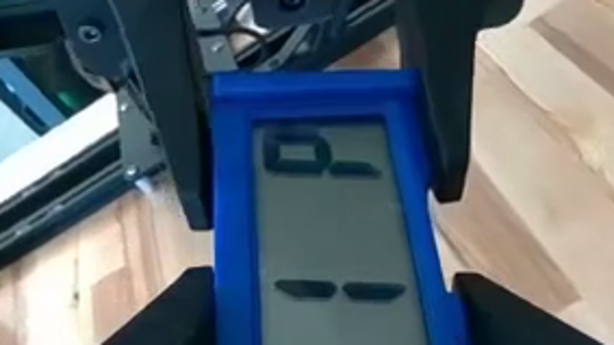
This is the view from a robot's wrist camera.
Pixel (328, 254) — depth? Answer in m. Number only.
0.099

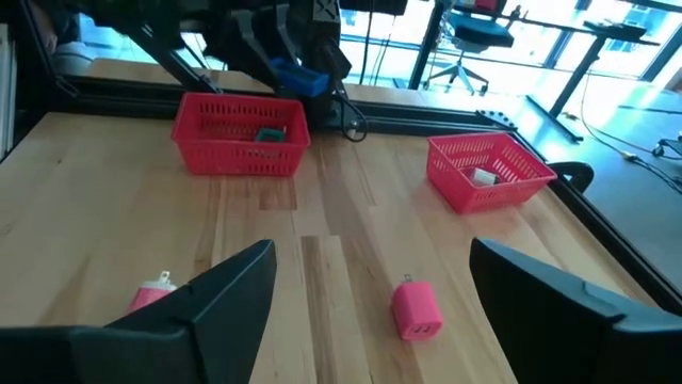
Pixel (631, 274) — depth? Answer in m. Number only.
0.430

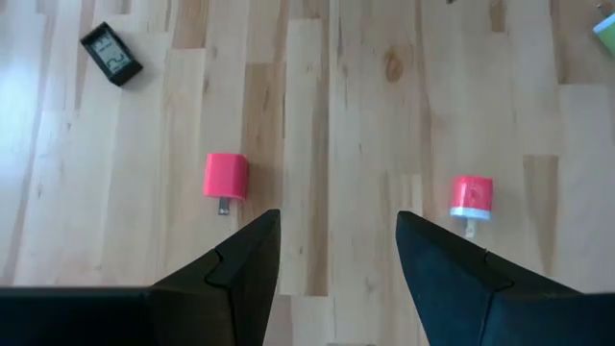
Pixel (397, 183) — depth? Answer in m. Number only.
0.294

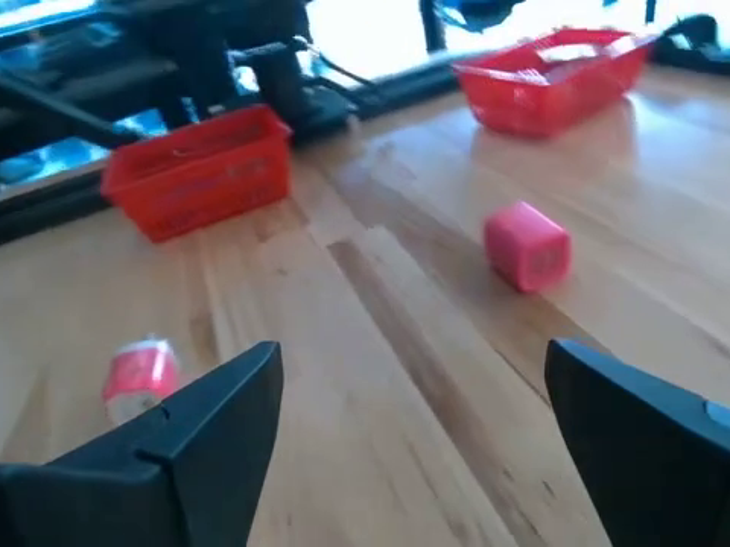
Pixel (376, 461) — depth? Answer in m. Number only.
0.209

